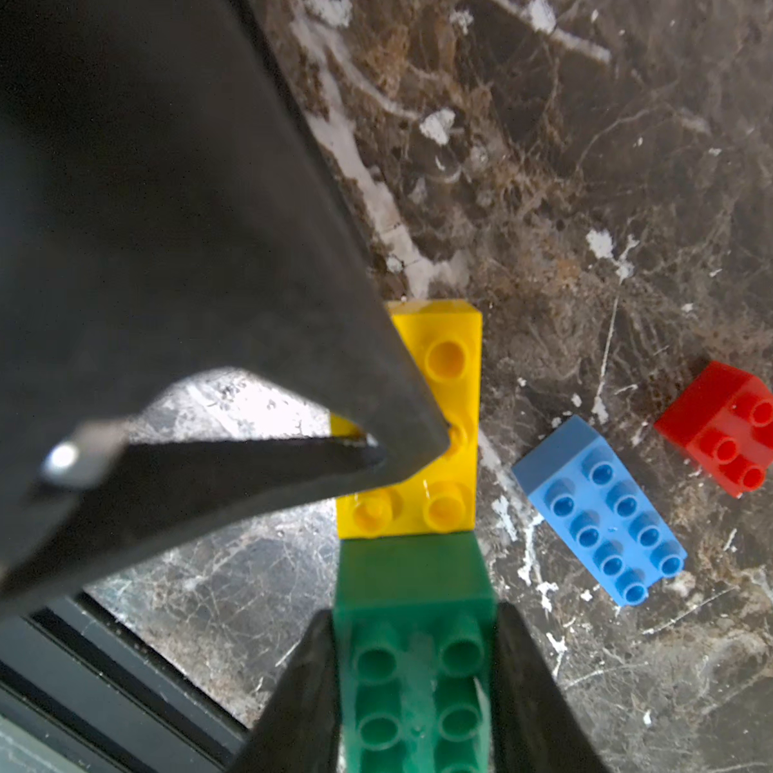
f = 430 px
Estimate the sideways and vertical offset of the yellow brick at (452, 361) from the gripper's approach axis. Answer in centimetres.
Right: 0.6 centimetres, then up: 5.3 centimetres.
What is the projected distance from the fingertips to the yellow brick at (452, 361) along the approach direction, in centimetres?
About 1.6 centimetres.
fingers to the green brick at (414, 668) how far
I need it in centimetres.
About 1.0 centimetres.
